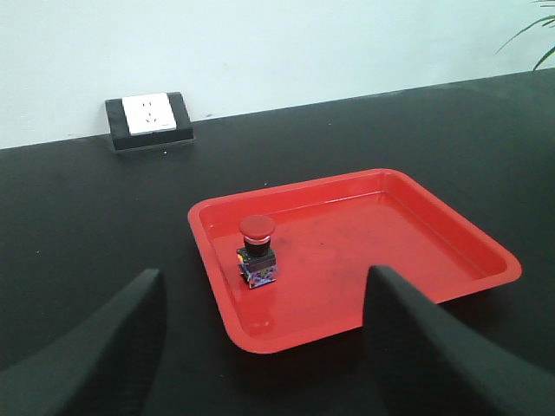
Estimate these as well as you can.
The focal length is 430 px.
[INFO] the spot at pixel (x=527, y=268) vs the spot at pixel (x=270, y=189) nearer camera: spot at pixel (x=527, y=268)
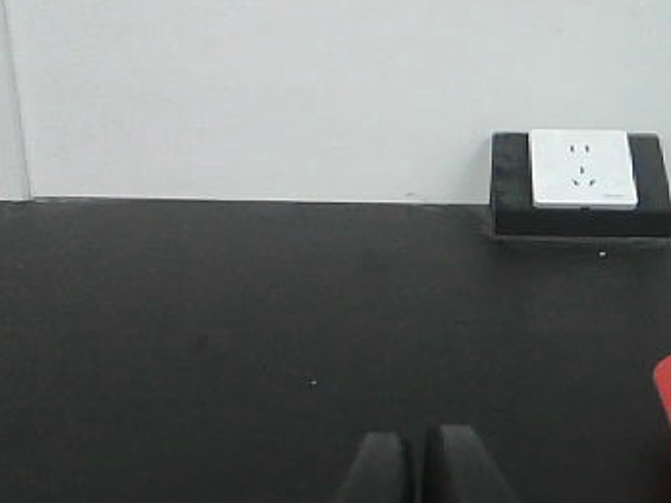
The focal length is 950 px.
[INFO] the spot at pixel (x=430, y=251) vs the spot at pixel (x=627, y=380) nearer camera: spot at pixel (x=627, y=380)
